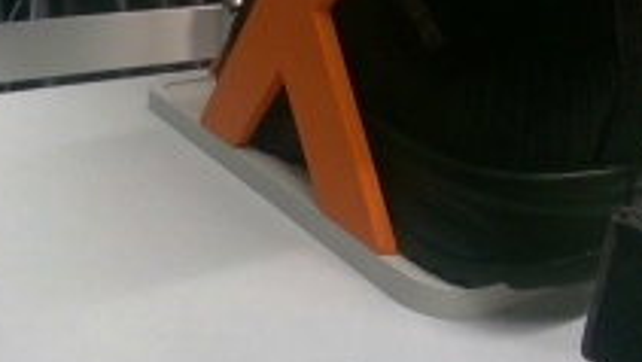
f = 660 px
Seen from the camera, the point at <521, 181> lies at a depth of 21 centimeters.
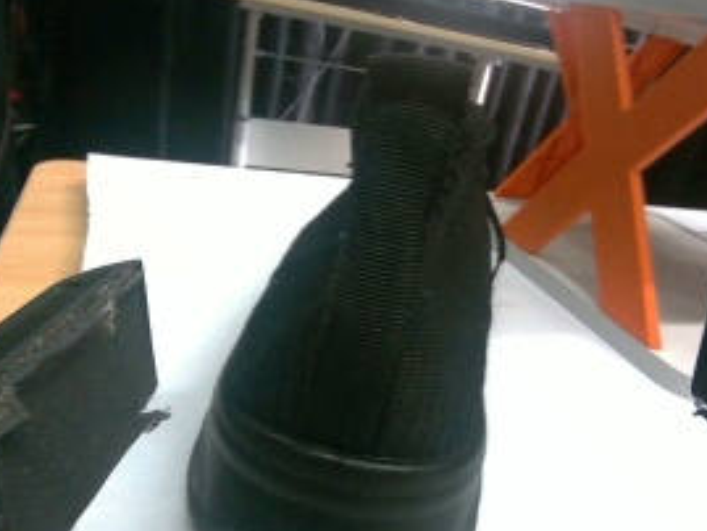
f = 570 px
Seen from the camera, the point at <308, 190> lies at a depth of 44 centimeters.
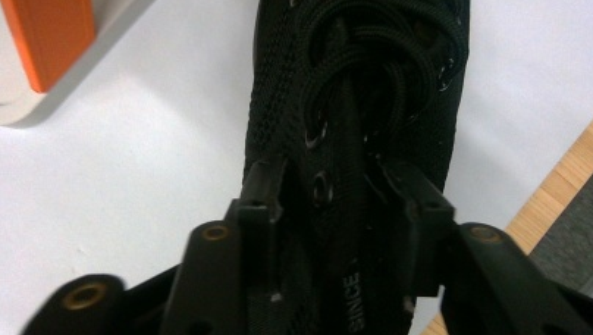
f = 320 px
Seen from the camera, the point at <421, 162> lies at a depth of 11 centimeters.
